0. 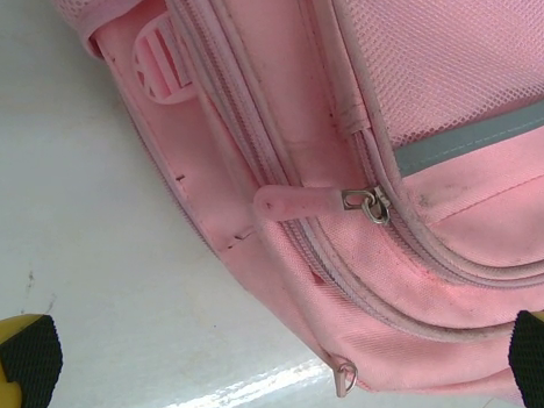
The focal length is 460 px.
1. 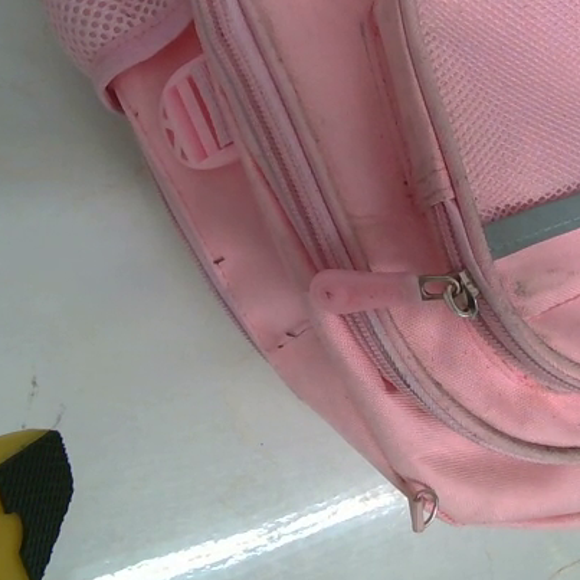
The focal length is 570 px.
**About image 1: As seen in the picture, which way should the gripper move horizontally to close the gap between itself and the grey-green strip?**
right

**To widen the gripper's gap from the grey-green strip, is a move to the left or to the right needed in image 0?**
left

